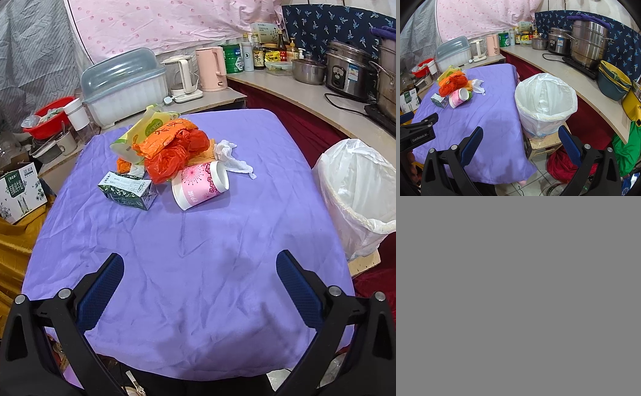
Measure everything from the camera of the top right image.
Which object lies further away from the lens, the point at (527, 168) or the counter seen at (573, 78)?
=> the counter seen at (573, 78)
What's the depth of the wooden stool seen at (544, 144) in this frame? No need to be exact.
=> 467 mm
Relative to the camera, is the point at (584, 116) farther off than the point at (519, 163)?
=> yep
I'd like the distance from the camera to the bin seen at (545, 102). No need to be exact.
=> 516 mm
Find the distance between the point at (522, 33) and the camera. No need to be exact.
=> 1017 mm
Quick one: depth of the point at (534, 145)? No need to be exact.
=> 465 mm
